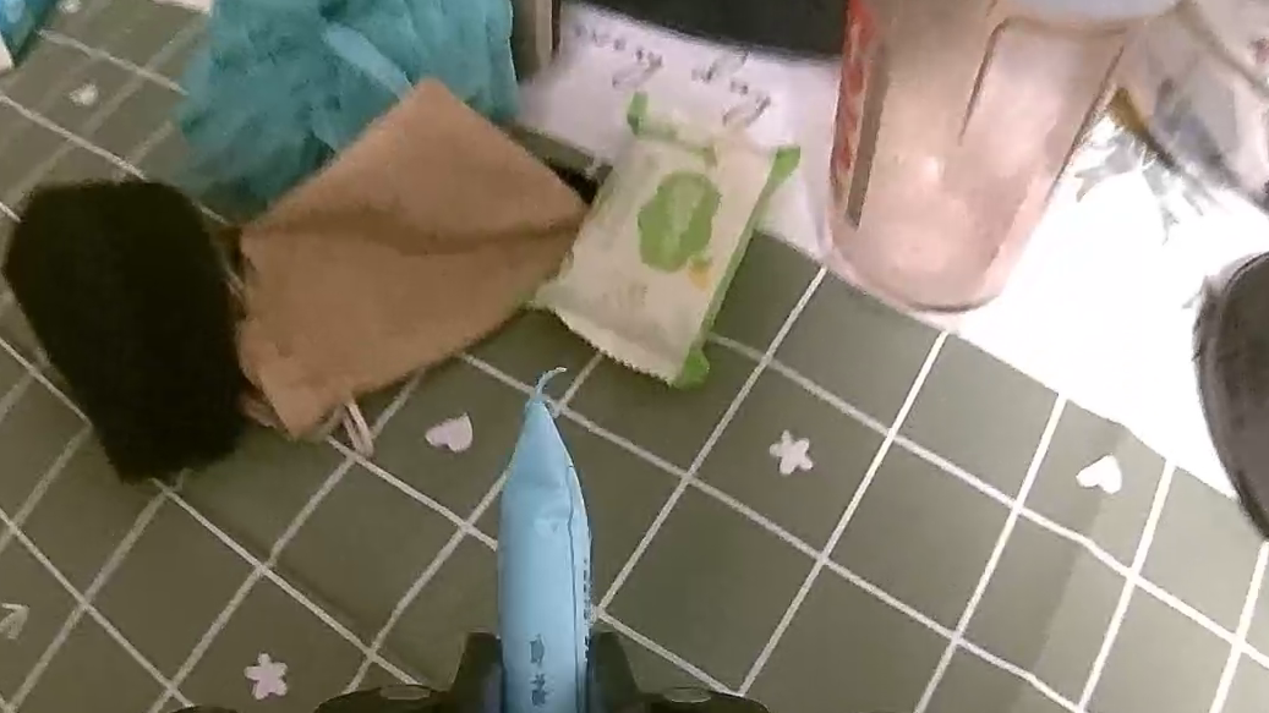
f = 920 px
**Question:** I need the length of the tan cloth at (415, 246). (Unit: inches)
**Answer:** I'd say 4 inches.

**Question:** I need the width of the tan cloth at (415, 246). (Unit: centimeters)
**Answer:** It's about 7 centimeters across.

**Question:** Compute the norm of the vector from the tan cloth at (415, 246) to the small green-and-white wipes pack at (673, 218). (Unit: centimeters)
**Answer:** About 8 centimeters, straight-line.

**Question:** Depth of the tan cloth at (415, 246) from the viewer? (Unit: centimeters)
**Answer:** 29 centimeters from the camera.

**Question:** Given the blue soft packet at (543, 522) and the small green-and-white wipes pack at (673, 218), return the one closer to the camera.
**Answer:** That would be the blue soft packet.

